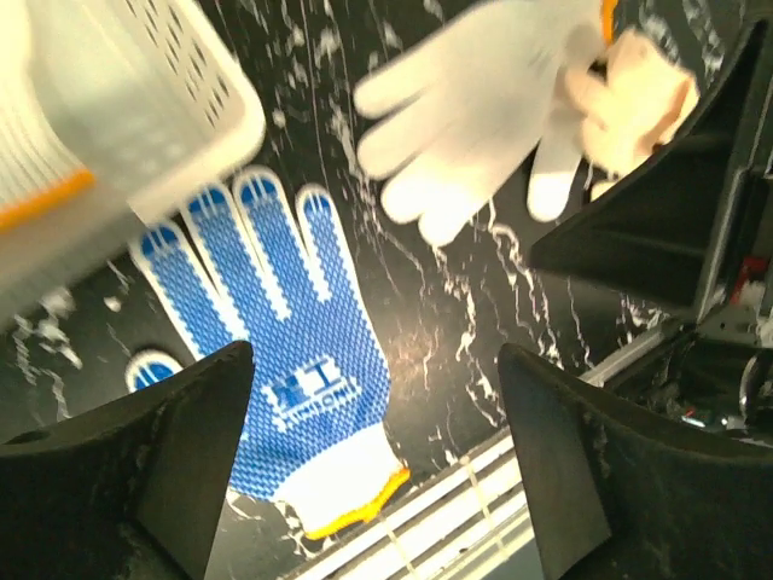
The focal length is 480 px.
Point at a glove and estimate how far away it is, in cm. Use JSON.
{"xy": [465, 99], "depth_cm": 31.2}
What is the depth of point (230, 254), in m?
0.263
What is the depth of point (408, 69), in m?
0.292
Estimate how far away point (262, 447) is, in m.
0.278
